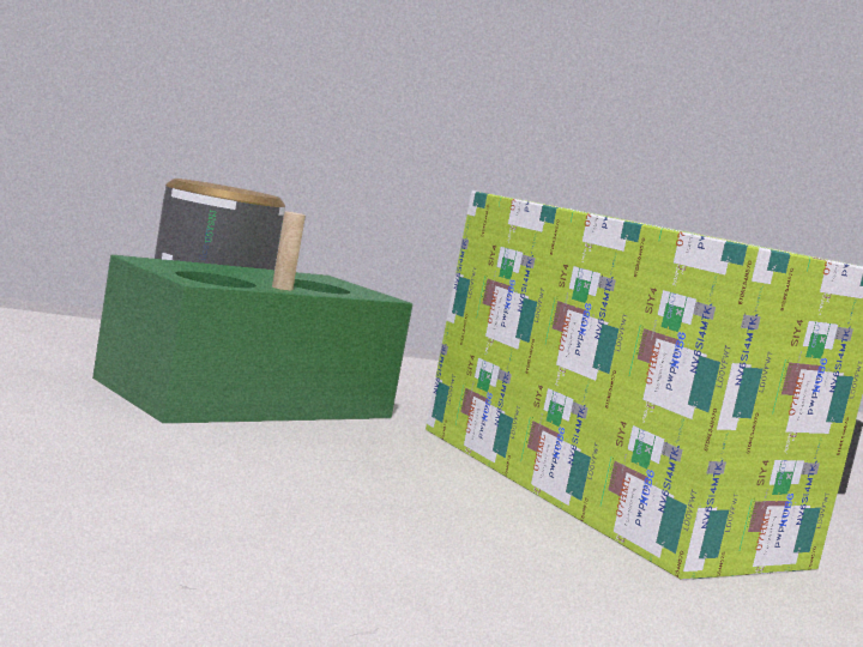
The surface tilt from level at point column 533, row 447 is 90°.
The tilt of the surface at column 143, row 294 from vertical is 0°.
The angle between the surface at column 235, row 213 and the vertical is 0°.
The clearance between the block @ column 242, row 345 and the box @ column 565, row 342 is 0.9 inches.
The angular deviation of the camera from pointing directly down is 82°.
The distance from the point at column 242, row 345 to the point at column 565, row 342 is 6.3 inches.
